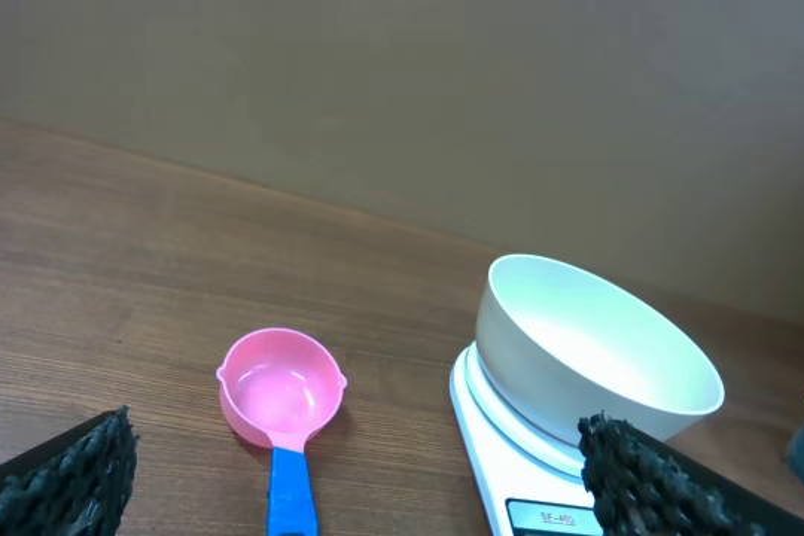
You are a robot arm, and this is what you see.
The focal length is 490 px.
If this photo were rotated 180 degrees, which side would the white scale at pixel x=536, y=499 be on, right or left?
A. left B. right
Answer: A
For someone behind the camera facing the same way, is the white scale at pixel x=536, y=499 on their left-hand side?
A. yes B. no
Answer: B
